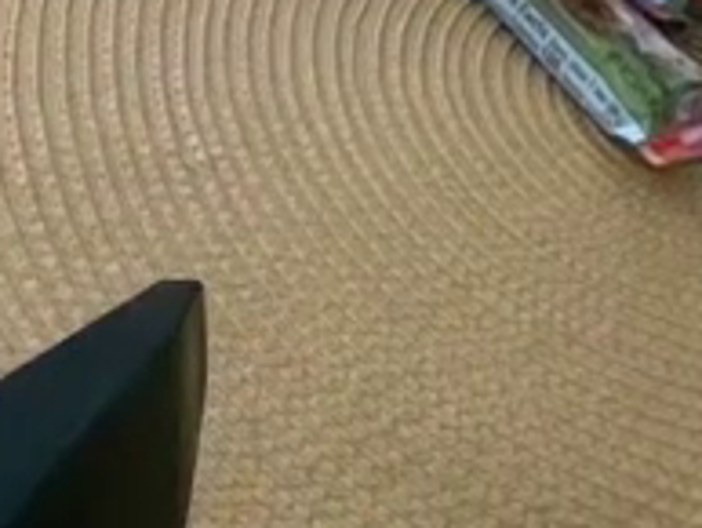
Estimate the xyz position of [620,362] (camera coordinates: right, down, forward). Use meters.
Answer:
(0.055, 0.019, 0.240)

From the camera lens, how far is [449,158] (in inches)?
10.38

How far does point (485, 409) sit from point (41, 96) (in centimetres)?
10.9

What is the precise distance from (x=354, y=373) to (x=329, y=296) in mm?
17

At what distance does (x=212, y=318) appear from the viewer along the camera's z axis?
219 millimetres

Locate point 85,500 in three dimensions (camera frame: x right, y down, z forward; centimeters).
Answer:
(-1.7, 1.5, 7.6)

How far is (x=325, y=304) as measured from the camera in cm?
22.8

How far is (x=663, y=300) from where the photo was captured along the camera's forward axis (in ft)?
0.835

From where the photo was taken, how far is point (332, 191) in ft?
0.813

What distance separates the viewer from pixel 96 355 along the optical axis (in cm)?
8.9

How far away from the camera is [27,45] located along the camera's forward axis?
0.249 meters

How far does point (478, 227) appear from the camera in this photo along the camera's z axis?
0.829 ft

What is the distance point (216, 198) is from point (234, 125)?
0.022 metres

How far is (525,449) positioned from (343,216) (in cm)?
6.0

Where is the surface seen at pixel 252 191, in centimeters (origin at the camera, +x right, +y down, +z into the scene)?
(-2.0, -1.5, 24.1)

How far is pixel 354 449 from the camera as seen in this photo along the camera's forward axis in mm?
210
